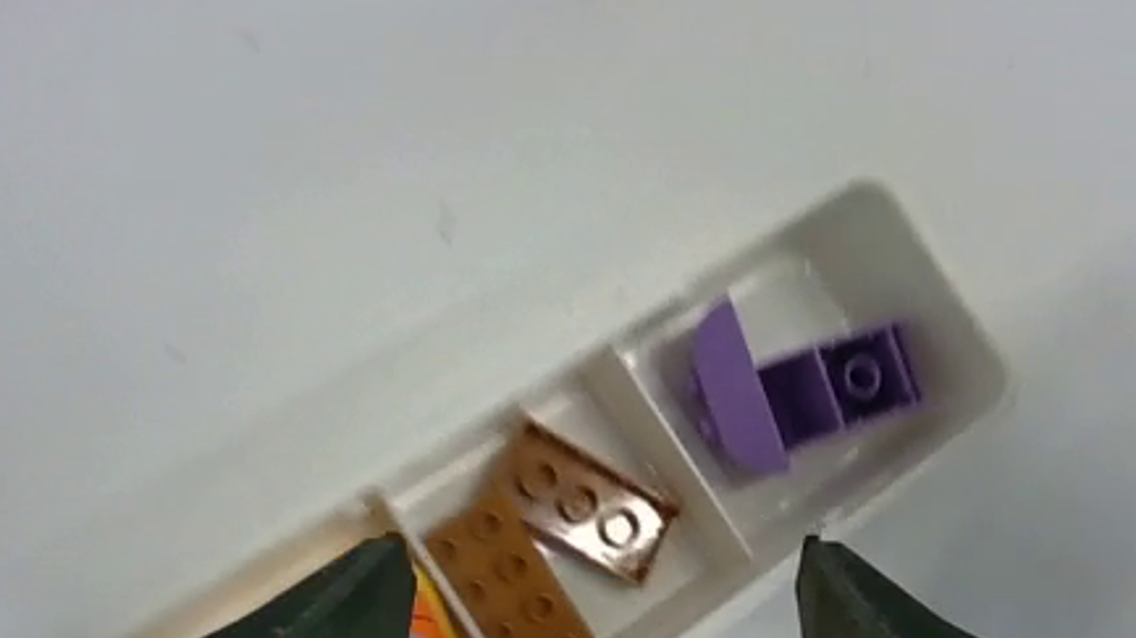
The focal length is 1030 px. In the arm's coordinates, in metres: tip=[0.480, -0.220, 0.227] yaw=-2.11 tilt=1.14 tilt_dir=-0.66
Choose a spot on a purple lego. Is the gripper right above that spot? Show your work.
Purple lego: at (756, 413)
Where the gripper would land: (480, 632)
Offset right in the picture ≈ 0.090 m
Offset up in the picture ≈ 0.074 m
Picture right, in the arm's axes = (cos(yaw), sin(yaw)) = (cos(-2.11), sin(-2.11)) = (-0.513, -0.858)
Picture up, in the arm's axes = (-sin(yaw), cos(yaw)) = (0.858, -0.513)
Move = offset right × picture right + offset up × picture up = 0.090 × (-0.513, -0.858) + 0.074 × (0.858, -0.513) = (0.017, -0.115) m
Goal = tip + move = (0.480, -0.220) + (0.017, -0.115) = (0.497, -0.335) m
Distance to move = √(0.017² + (-0.115)²) = 0.116 m
Lined up (within 0.02 m)? 0.116 ≥ 0.02, so no
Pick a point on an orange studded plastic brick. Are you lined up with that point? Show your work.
Orange studded plastic brick: at (581, 510)
Where the gripper would land: (480, 632)
Offset right in the picture ≈ 0.035 m
Offset up in the picture ≈ 0.043 m
Picture right, in the arm's axes = (cos(yaw), sin(yaw)) = (cos(-2.11), sin(-2.11)) = (-0.513, -0.858)
Picture up, in the arm's axes = (-sin(yaw), cos(yaw)) = (0.858, -0.513)
Move = offset right × picture right + offset up × picture up = 0.035 × (-0.513, -0.858) + 0.043 × (0.858, -0.513) = (0.019, -0.052) m
Goal = tip + move = (0.480, -0.220) + (0.019, -0.052) = (0.499, -0.272) m
Distance to move = √(0.019² + (-0.052)²) = 0.055 m
Lined up (within 0.02 m)? 0.055 ≥ 0.02, so no
